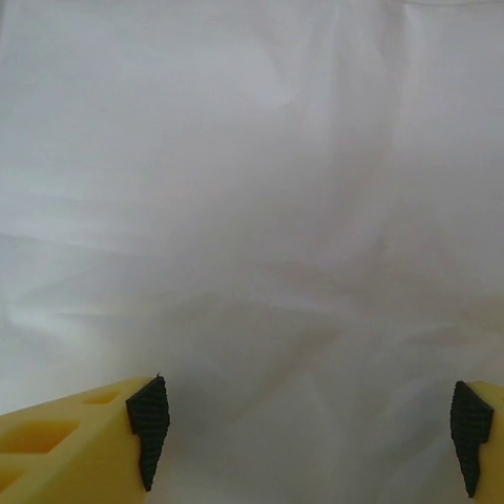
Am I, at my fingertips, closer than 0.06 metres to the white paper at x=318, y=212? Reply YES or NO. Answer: YES.
